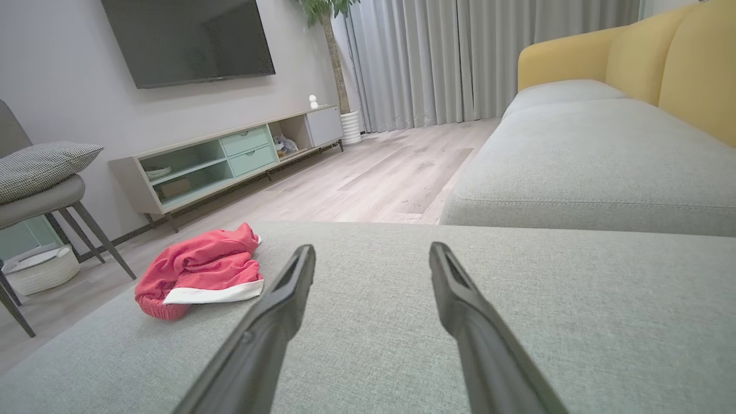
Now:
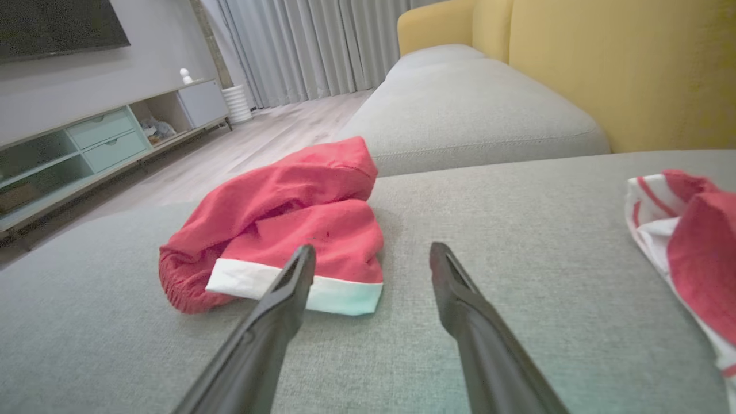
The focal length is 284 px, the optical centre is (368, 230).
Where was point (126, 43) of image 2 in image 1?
[272, 72]
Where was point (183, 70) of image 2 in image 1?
[312, 96]
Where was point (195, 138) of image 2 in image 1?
[310, 155]
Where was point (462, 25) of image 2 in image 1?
[595, 59]
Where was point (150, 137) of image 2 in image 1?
[279, 151]
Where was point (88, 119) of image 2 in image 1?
[237, 133]
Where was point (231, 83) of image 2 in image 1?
[348, 109]
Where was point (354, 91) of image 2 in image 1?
[461, 121]
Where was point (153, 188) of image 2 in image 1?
[275, 195]
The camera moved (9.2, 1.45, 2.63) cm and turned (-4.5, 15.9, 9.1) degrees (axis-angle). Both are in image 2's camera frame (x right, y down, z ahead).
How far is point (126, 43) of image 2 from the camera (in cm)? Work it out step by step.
Same point in image 1: (272, 72)
Lens distortion: too large to triangulate
Estimated depth ≈ 207.3 cm
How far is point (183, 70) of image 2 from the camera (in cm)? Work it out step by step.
Same point in image 1: (312, 96)
Lens distortion: small
Without the rotation = (312, 96) rotated by (4.5, -15.9, -9.1) degrees = (191, 69)
Shift in x = 191 − 183 = 8 px, too small to triangulate
Estimated depth ≈ 247.7 cm
